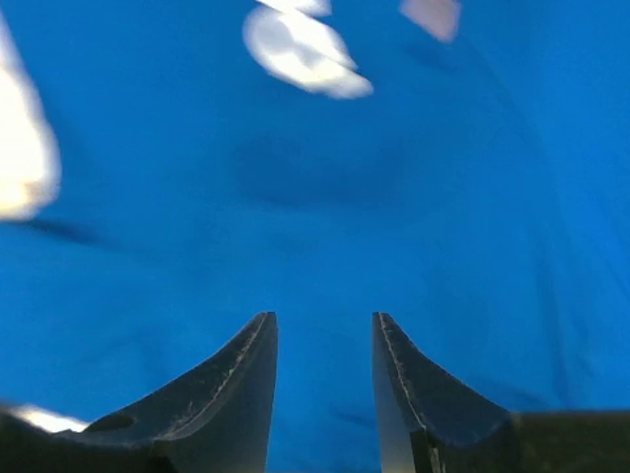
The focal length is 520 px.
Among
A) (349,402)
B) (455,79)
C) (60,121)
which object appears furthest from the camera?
(349,402)

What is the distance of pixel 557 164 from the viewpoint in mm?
230

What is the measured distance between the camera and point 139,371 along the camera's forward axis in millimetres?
311

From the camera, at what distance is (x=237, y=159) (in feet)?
0.851

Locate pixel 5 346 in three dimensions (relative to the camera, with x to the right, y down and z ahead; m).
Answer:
(-0.190, 0.068, 0.322)

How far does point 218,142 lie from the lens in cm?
25.8

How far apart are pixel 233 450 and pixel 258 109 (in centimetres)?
18.7

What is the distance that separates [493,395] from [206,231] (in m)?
0.180

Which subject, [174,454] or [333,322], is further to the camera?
[333,322]

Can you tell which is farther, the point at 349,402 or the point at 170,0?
the point at 349,402

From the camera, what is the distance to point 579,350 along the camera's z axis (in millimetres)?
259

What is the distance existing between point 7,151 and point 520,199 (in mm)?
265

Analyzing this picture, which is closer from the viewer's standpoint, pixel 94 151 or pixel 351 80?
pixel 351 80

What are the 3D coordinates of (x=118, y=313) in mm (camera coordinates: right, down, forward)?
(-113, 45, 300)

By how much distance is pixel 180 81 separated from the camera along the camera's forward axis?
0.251m

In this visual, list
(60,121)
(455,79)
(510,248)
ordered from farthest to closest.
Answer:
(60,121), (510,248), (455,79)

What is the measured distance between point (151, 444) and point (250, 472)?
5.5 centimetres

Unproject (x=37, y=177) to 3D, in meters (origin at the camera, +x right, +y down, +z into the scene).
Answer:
(-0.148, -0.031, 0.284)

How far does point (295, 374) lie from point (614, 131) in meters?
0.205

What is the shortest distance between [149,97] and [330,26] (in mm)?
94

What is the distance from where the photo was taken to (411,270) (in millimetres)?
261

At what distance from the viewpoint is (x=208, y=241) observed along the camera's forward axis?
0.909ft

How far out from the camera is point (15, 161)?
0.928 feet
